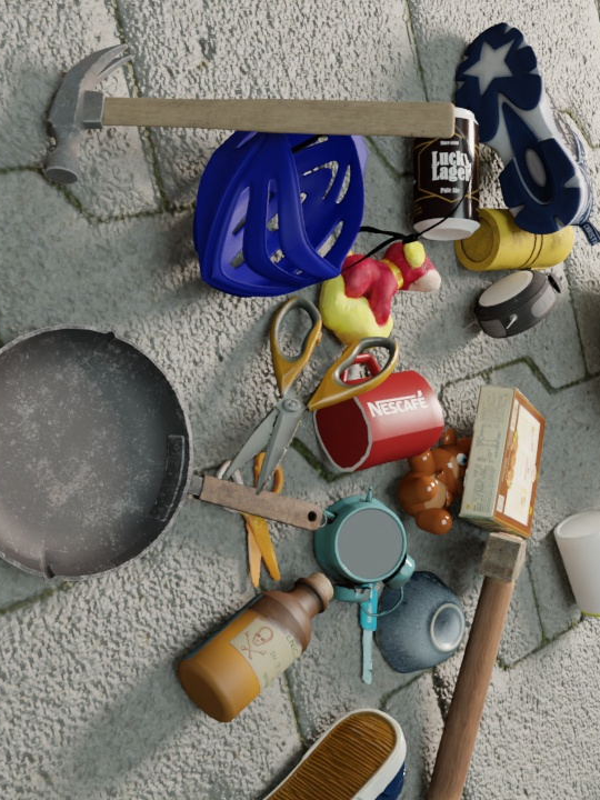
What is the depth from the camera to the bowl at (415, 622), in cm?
105.8
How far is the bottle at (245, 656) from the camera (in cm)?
91.5
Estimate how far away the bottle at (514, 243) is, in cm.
117.9
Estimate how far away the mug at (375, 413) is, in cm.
101.0
